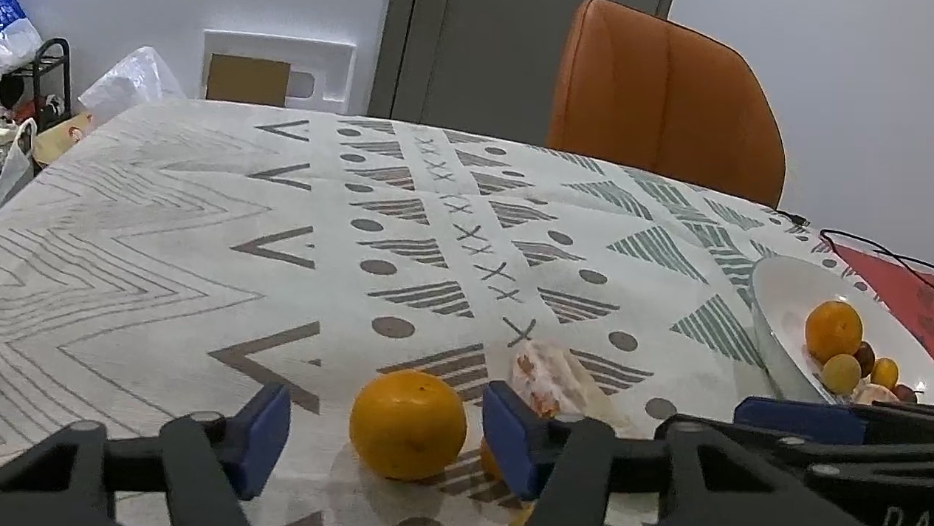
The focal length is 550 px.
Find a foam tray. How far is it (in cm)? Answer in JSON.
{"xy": [275, 72], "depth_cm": 154.7}
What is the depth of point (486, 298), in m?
0.273
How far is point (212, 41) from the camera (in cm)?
149.4
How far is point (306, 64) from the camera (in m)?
1.569
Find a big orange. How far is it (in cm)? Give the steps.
Location: (407, 424)
Endpoints: (350, 409), (465, 442)
Apparent size = √((465 − 350)² + (442 − 409)²) = 120 px
Real size ≈ 4.0 cm
Distance = focal length × real size / apparent size = 550 × 4.0 / 120 = 18.3 cm
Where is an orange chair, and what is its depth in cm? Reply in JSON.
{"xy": [663, 109], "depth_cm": 75.7}
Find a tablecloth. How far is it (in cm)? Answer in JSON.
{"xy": [158, 271], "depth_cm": 24.6}
